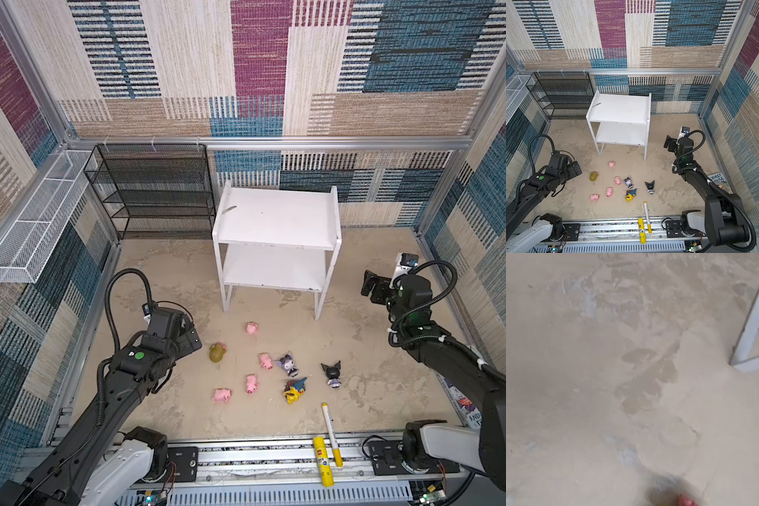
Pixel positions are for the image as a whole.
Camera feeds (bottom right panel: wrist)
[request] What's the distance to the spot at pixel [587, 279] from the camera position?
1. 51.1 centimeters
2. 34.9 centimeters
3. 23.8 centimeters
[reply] 3. 23.8 centimeters
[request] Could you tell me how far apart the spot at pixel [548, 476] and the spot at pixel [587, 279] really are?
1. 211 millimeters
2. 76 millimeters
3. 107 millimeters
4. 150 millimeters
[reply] 4. 150 millimeters
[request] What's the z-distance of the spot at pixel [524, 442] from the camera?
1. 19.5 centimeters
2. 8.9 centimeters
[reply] 1. 19.5 centimeters
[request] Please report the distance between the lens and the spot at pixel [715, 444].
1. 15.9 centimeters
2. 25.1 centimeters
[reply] 2. 25.1 centimeters
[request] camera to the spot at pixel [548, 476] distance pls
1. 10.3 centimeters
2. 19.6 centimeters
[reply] 2. 19.6 centimeters
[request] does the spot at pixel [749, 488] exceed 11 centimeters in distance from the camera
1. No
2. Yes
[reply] 2. Yes
